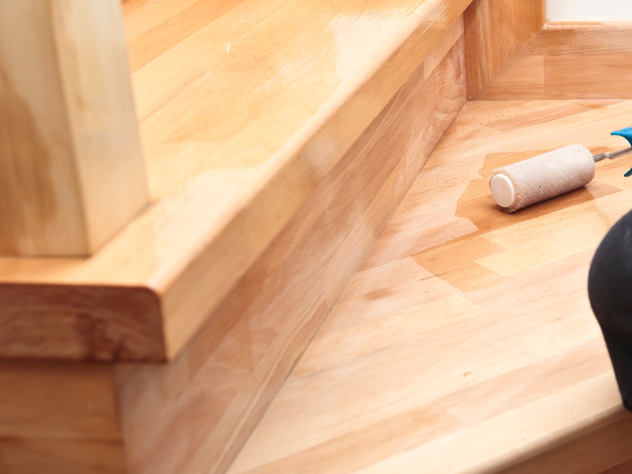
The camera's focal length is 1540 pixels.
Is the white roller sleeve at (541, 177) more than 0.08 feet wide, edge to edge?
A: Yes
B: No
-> A: Yes
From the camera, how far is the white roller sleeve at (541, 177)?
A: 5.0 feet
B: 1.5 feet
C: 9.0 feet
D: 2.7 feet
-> A: 5.0 feet
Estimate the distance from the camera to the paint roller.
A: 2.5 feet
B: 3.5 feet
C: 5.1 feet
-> C: 5.1 feet
